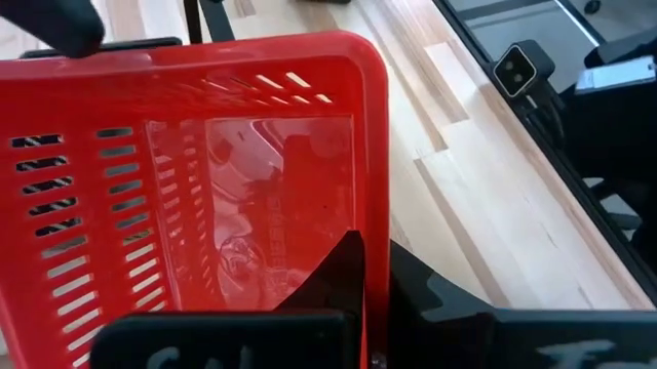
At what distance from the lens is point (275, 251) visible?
190mm

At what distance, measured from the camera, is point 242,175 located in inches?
7.42

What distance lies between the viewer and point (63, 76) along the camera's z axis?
0.308 ft

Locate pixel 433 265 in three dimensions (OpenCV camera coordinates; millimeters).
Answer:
(92, 71, 301)

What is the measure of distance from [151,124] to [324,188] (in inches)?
3.87

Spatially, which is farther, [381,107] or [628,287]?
[628,287]

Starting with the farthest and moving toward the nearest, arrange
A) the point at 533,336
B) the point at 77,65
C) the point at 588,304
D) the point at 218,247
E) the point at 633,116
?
the point at 633,116 > the point at 588,304 > the point at 218,247 > the point at 77,65 > the point at 533,336

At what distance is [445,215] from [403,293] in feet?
0.897

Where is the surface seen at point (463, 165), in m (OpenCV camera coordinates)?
(0.137, -0.023, 0.346)

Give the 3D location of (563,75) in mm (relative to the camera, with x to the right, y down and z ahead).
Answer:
(1096, -534, 1559)

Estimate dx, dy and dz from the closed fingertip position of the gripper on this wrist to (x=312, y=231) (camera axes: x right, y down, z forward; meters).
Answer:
(-0.021, 0.005, 0.074)

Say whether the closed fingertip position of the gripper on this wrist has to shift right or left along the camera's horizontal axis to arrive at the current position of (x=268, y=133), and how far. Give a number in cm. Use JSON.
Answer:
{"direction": "left", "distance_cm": 4.5}

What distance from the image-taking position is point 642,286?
306mm

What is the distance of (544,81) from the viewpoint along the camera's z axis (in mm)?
345

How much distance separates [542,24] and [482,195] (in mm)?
1859

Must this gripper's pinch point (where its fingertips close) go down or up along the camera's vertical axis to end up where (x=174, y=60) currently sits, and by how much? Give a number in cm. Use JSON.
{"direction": "up", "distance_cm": 5.1}

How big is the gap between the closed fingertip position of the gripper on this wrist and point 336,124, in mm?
81

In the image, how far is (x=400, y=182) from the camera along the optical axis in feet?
1.092

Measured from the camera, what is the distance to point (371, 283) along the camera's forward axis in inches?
2.92

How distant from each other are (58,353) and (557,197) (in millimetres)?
406

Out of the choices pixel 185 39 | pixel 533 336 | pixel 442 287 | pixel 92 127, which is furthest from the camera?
pixel 185 39

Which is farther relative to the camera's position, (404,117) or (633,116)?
(633,116)

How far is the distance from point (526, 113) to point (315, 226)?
0.321 meters

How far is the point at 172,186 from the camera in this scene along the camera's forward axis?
18.6cm

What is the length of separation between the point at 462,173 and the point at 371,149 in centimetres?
29.9

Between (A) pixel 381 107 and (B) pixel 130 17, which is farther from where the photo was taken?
(B) pixel 130 17

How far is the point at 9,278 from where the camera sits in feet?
0.407
